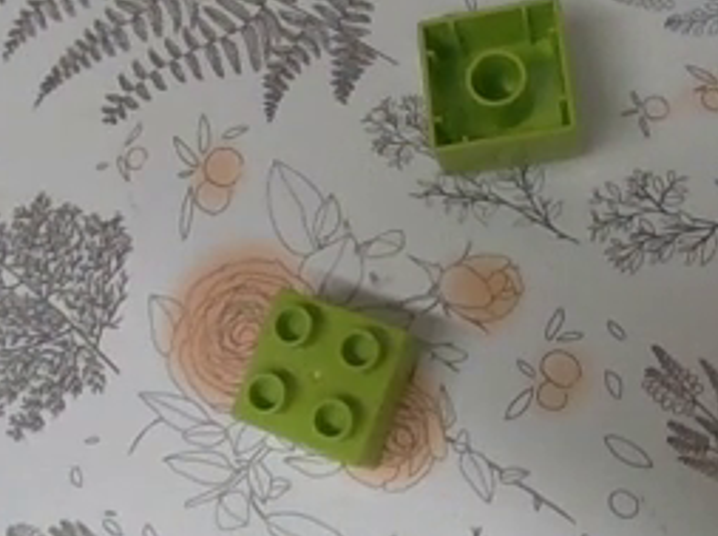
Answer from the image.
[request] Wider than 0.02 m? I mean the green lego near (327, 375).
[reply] yes
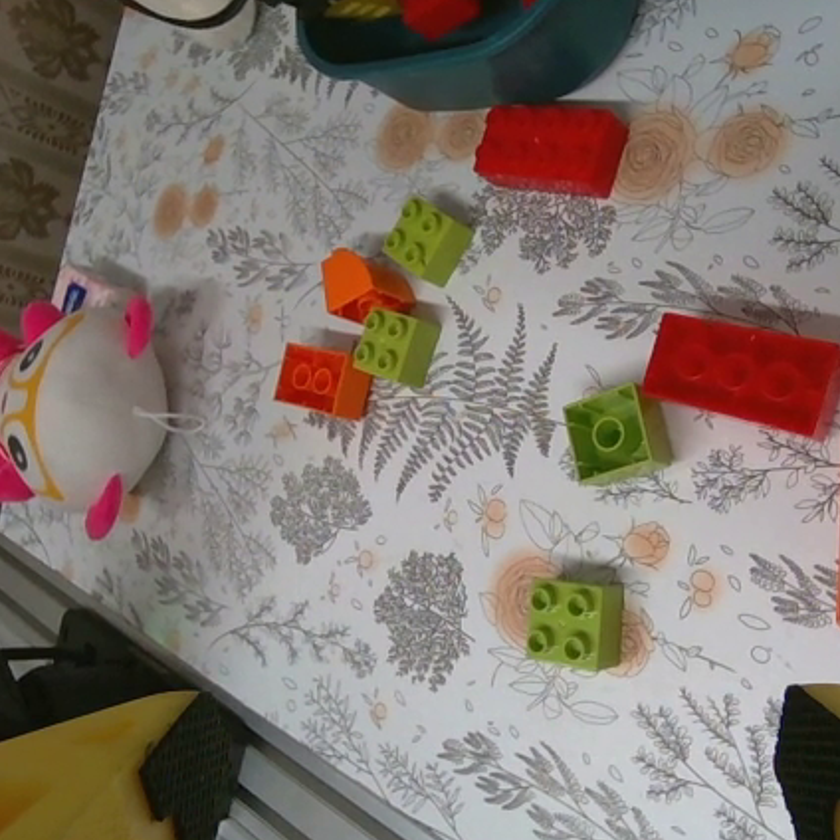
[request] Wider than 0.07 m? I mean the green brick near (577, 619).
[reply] no
